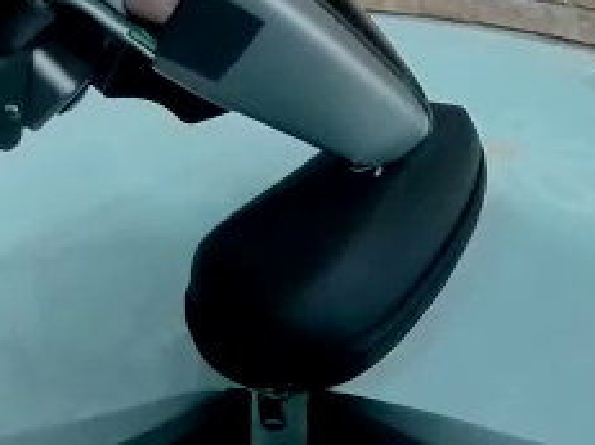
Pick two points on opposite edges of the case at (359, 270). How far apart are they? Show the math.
Real span ~ 5.6 cm
Edges: (291, 172), (404, 335)
Span in pixels = sqrt((404 - 291)**2 + (335 - 172)**2) = 198 px
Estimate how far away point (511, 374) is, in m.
0.117
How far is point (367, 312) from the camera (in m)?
0.094
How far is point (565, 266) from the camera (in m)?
0.155
